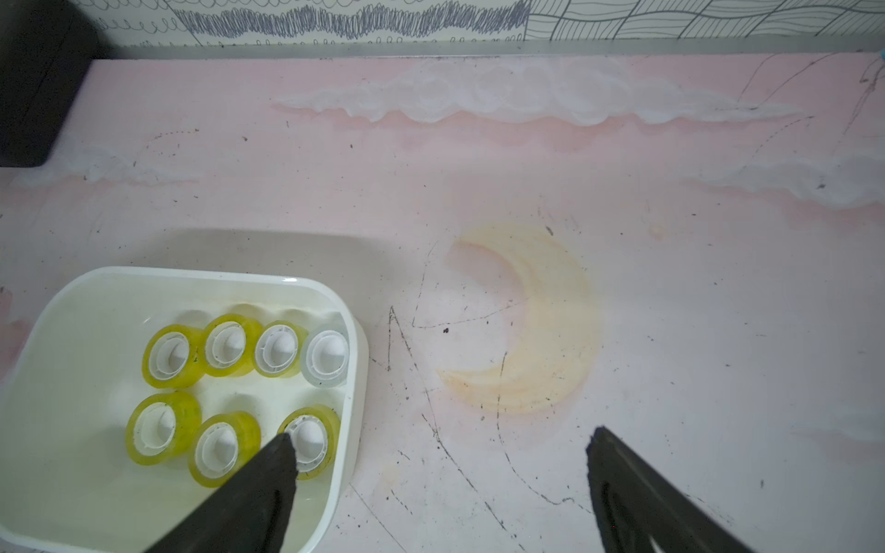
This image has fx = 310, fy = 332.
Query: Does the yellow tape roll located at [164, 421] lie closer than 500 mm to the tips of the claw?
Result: Yes.
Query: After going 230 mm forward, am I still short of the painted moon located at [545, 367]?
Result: No.
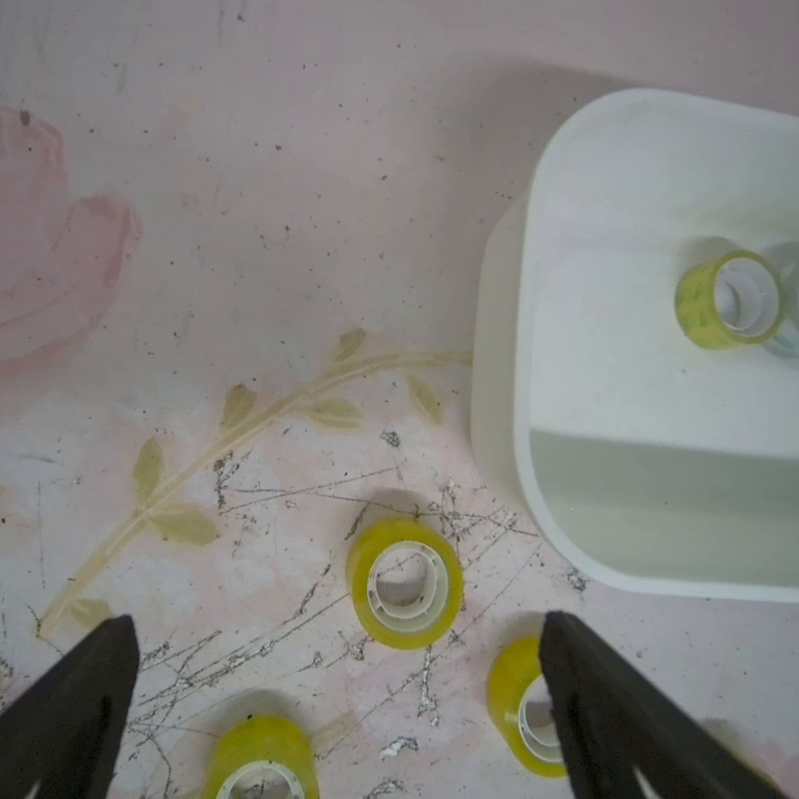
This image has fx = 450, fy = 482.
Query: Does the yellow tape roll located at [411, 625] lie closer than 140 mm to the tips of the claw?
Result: Yes.
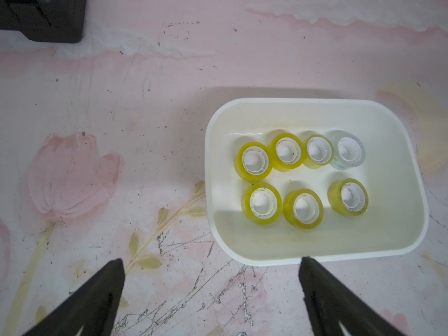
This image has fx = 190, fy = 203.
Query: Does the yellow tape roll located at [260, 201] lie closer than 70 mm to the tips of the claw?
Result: No.
